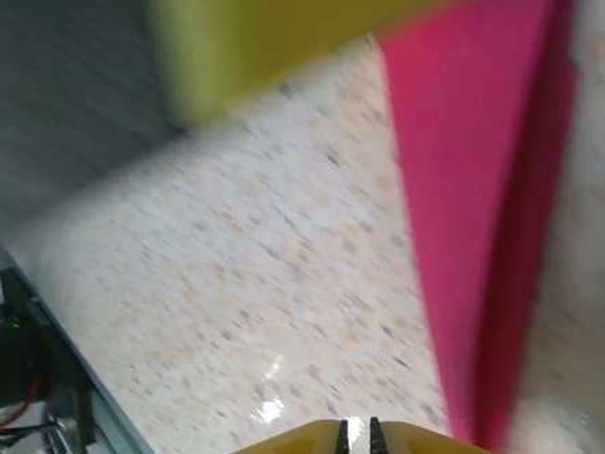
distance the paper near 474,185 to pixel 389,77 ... 1.2 in
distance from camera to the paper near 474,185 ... 4.0 in
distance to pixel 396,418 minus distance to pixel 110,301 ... -6.3 in
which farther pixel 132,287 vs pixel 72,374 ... pixel 72,374
